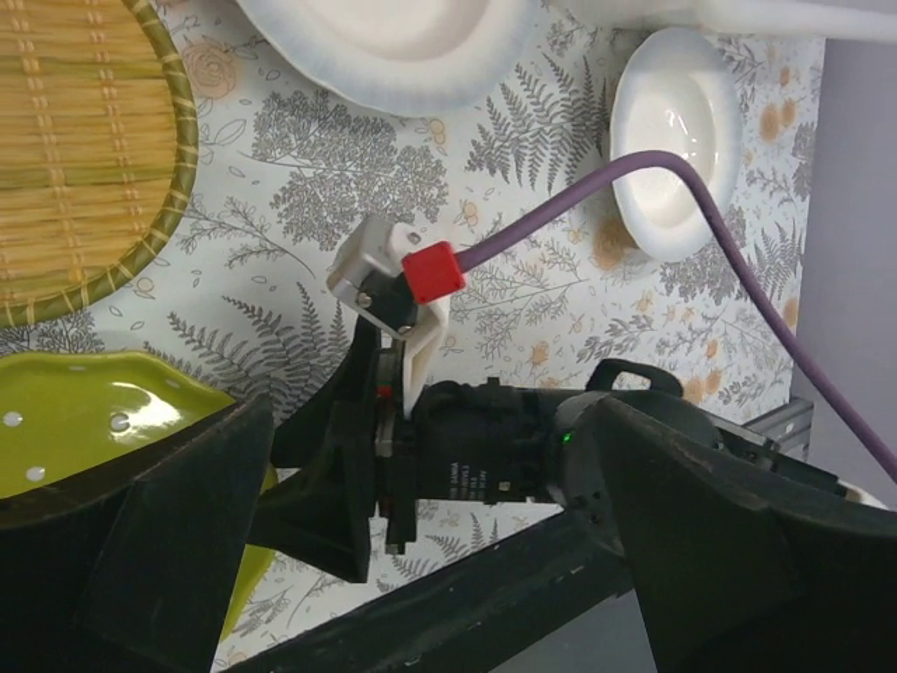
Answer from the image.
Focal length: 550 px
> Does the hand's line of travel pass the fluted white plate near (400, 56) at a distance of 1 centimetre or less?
no
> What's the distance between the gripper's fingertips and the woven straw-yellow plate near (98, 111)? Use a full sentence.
The distance separating the woven straw-yellow plate near (98, 111) from the fingertips is 22.0 centimetres.
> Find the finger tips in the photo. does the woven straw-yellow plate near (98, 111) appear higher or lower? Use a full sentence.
In the photo, the woven straw-yellow plate near (98, 111) appears higher than the finger tips.
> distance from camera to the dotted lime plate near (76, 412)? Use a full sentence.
In this image, the depth of the dotted lime plate near (76, 412) is roughly 26.5 centimetres.
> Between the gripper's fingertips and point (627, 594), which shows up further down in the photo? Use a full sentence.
In the photo, point (627, 594) appears further down.
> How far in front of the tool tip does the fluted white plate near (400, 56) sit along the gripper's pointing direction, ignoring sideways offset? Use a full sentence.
The remaining forward travel before the fingers are even with the fluted white plate near (400, 56) is 24.3 centimetres.
